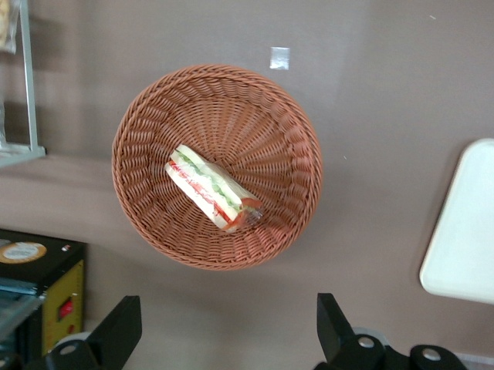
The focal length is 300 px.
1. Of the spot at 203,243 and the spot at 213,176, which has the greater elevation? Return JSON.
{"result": "spot at 213,176"}
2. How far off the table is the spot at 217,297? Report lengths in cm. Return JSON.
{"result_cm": 0.0}
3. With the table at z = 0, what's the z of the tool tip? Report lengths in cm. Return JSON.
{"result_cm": 32.0}
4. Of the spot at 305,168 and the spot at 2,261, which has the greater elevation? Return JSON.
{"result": "spot at 2,261"}
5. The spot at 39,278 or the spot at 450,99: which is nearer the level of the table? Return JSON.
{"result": "spot at 450,99"}
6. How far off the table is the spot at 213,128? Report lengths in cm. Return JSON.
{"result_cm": 1.8}
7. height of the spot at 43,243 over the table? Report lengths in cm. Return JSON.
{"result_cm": 3.5}
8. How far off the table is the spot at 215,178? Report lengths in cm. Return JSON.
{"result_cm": 9.0}
